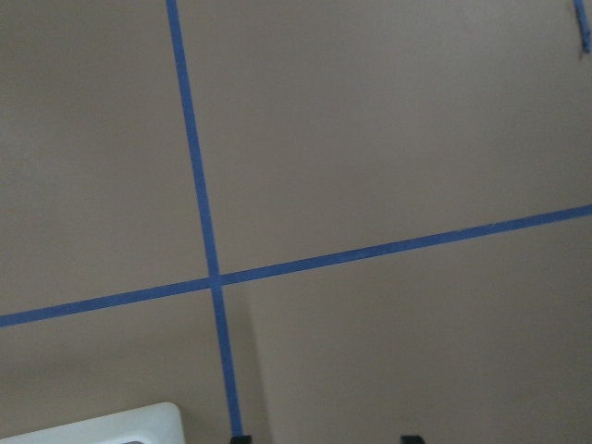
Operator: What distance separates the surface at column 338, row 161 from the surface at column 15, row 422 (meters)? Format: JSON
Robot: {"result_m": 0.348}
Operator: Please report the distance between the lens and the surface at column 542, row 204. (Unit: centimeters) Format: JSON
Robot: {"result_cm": 38.3}
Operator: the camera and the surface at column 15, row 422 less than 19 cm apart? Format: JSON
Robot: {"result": false}
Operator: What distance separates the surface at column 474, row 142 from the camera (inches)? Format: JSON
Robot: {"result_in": 15.0}
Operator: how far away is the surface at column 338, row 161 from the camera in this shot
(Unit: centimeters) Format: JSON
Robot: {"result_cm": 37.6}
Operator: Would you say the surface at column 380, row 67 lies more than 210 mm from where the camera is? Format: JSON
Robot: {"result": true}
